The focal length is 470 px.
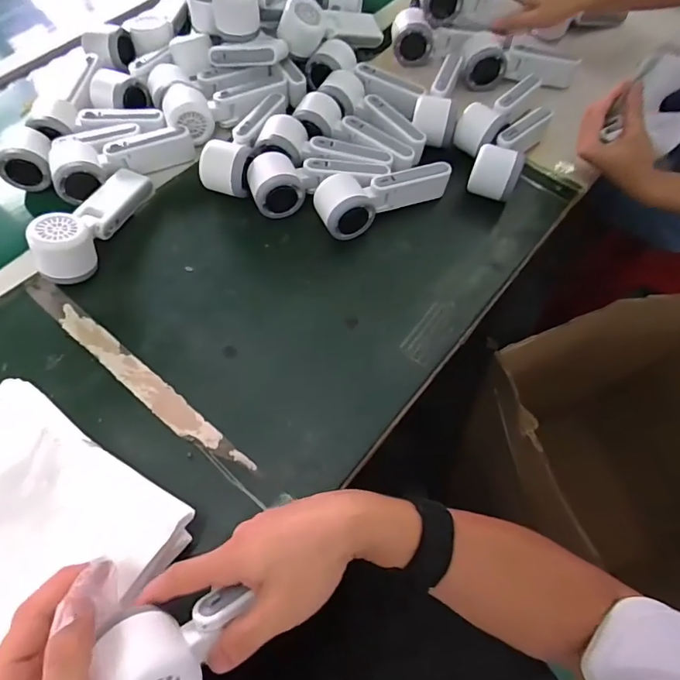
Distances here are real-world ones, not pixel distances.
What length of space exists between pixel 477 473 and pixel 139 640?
594 mm

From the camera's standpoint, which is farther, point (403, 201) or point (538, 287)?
point (538, 287)

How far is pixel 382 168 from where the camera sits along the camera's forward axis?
560mm

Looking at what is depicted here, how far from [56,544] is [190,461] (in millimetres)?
116

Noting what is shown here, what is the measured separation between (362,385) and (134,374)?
228mm

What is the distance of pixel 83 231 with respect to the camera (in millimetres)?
485

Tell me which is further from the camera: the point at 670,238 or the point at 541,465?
the point at 670,238

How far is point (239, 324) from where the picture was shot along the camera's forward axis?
1.637 feet

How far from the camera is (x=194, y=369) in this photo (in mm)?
472

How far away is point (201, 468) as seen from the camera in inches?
16.82

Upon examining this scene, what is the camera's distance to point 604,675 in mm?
294

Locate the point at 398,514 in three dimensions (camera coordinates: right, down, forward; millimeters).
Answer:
(39, 117, 314)

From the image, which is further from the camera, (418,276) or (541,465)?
(541,465)

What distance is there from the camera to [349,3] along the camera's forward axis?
2.366ft

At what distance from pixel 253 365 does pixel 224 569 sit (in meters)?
0.21

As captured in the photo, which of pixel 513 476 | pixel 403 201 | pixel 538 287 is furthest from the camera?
pixel 538 287

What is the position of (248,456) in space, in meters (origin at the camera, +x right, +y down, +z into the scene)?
(-0.085, 0.109, 0.435)

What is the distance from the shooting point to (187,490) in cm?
41.7

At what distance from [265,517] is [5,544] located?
0.652 ft

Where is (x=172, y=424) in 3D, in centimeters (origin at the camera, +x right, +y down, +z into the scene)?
(-16.0, 8.1, 44.4)

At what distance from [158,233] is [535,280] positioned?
3.081 ft

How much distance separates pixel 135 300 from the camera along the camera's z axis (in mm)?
509

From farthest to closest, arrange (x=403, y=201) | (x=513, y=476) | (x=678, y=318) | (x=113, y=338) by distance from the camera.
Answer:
(x=678, y=318) > (x=513, y=476) > (x=403, y=201) > (x=113, y=338)
